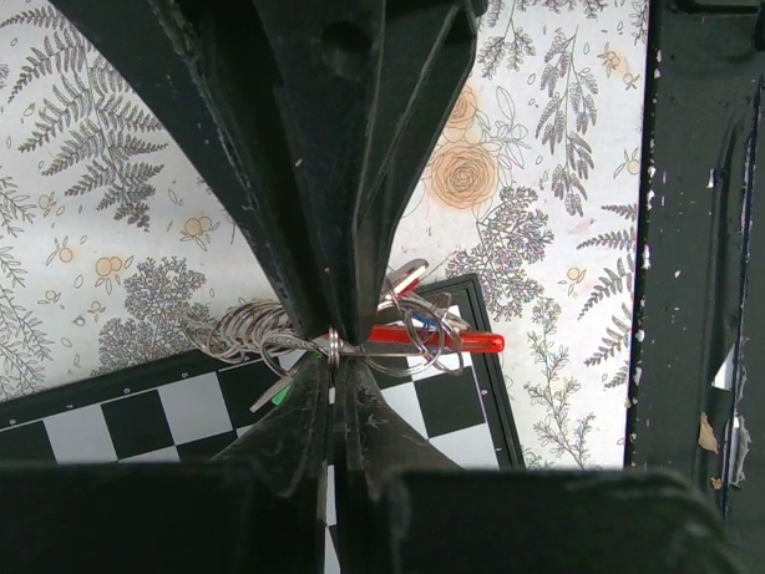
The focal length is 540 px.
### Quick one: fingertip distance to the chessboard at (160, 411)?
7.8 inches

